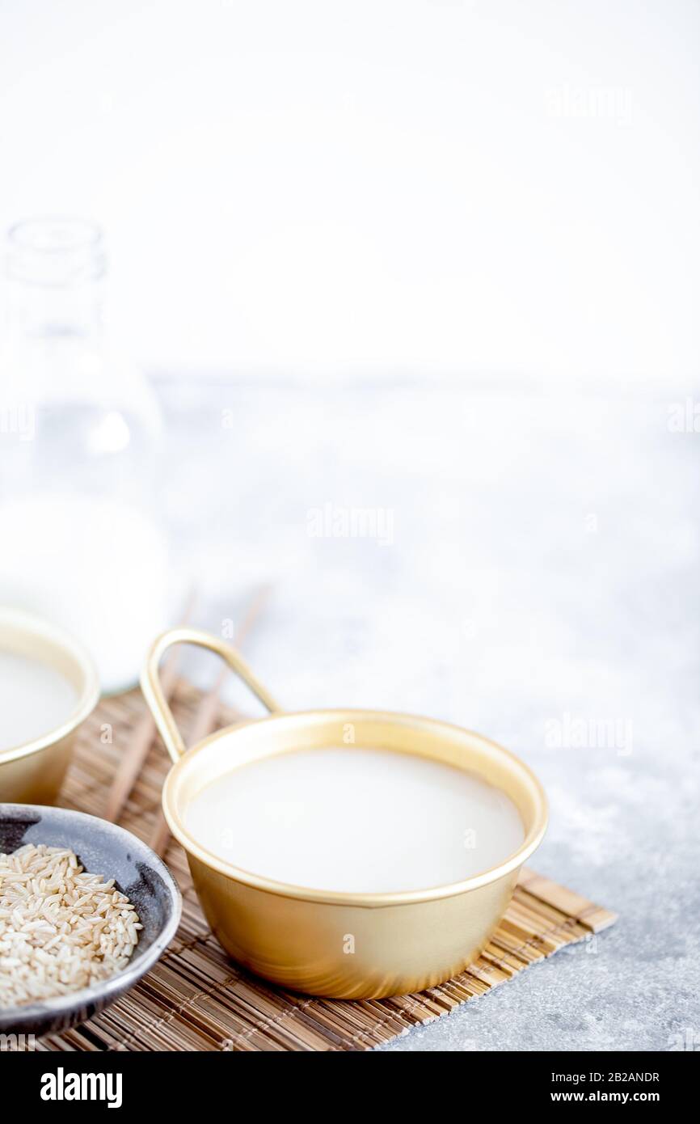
I'd like to know the width of the gold bowl handle at (158,689). Give it in m. Number only.
Answer:
0.042
Compute the real length of the bowl rim at (357,896). Give it in m. Number only.
Answer:
0.118
Along its longest axis, how long is the milky white rice wine at (354,821), in m? Number only.
Answer:
0.111
Which has the larger distance to the camera, the gold bowl handle at (158,689) or the gold bowl at (331,917)?
Answer:
gold bowl handle
